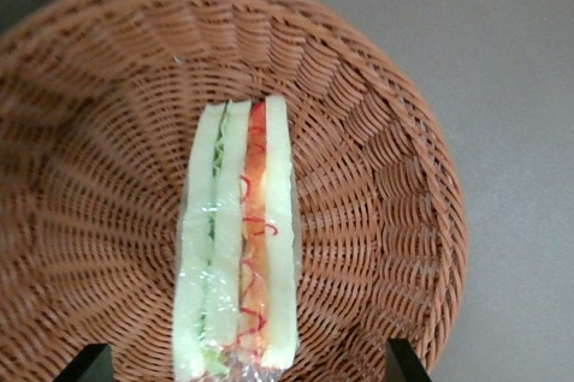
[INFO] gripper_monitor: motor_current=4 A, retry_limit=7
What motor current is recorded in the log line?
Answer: The recorded motor current is 4 A.
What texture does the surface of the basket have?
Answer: A woven, wicker-like texture
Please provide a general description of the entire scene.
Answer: A brown basket rests on a plain grey surface. Inside it lies a wrapped item resembling a sandwich, with pale layers and green, red and orange fillings. Two dark tips, which appear to belong to a gripper, are visible at the bottom edge.
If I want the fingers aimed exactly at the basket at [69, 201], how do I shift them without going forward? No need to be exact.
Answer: 13 cm left and 3 cm up
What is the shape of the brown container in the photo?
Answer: The brown container is round.
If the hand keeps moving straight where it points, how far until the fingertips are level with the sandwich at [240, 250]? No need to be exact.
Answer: 4 cm
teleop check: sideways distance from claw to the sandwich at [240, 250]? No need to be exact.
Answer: 2 cm left
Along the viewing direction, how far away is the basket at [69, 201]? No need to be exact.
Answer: 28 cm
